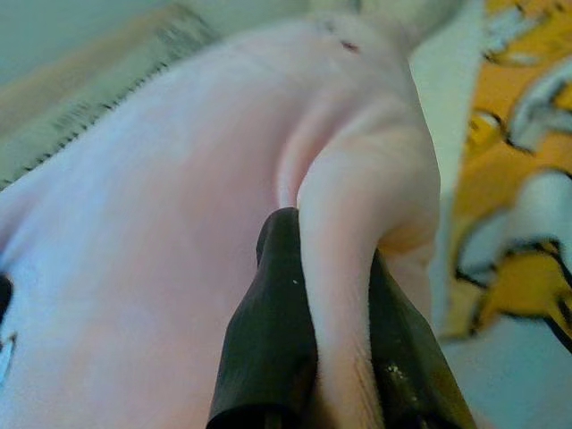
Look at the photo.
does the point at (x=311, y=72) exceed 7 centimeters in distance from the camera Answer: yes
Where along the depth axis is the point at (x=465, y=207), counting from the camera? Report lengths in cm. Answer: 38.9
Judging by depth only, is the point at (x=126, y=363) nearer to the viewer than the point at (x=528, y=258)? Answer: yes
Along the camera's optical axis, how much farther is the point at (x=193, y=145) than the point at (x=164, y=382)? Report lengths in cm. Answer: 4.6
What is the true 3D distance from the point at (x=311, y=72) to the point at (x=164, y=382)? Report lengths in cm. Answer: 11.9
